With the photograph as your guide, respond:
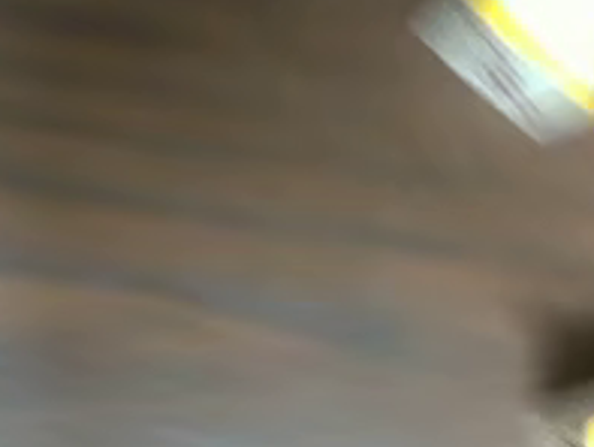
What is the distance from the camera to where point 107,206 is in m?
0.203

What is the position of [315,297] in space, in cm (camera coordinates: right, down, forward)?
(0.4, 1.6, 20.8)

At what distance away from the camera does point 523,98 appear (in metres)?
0.206

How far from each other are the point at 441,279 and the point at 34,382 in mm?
86

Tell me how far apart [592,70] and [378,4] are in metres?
0.051

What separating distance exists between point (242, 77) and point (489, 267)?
67mm

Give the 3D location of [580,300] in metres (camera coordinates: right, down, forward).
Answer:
(0.065, 0.018, 0.217)

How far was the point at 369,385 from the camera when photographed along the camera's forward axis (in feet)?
0.683

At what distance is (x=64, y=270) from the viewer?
200 mm

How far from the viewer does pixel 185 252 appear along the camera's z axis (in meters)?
0.205

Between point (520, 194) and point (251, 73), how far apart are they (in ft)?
0.212

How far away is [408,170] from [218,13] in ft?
0.170

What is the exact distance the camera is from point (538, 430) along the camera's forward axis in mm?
213

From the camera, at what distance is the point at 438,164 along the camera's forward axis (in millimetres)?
215

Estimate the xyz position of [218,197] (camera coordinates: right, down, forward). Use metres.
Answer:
(-0.015, -0.005, 0.206)

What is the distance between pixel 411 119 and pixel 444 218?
23mm

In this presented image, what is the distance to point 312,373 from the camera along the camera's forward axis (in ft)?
0.678

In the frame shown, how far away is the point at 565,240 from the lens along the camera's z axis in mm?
218
